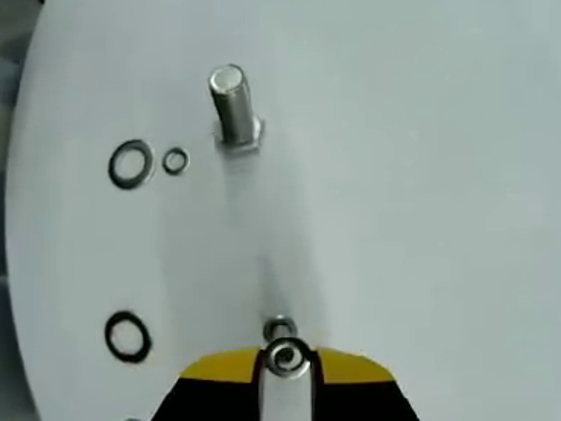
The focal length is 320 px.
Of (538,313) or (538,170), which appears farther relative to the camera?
(538,170)

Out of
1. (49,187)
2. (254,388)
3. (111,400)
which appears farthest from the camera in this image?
(49,187)

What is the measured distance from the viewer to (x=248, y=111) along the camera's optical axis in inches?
6.67

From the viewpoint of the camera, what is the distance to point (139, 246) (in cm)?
19.3

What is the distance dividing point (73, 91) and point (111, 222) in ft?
0.414

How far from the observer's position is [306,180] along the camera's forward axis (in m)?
0.203

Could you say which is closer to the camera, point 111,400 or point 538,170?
point 111,400

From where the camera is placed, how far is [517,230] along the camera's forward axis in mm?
199

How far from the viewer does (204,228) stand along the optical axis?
0.196 metres

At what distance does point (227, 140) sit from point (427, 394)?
0.699 feet

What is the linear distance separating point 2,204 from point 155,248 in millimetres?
164

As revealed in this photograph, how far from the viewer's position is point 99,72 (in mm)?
222

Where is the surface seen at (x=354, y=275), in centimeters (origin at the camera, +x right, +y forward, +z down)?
(4.6, 19.1, 4.0)

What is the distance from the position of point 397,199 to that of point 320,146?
0.062 meters

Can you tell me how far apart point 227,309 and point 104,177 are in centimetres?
12.5

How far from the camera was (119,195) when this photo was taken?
20.0 centimetres

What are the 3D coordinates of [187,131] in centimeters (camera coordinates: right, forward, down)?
(-6.3, 21.0, -5.4)

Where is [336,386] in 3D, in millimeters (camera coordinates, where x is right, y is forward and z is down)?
(16, 79, 49)

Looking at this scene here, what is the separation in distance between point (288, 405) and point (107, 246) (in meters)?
0.155

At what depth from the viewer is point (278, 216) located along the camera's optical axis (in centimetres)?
19.8

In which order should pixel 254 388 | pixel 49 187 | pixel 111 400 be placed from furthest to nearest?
pixel 49 187 > pixel 111 400 > pixel 254 388

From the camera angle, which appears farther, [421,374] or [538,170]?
[538,170]

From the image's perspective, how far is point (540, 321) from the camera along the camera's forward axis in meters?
0.183
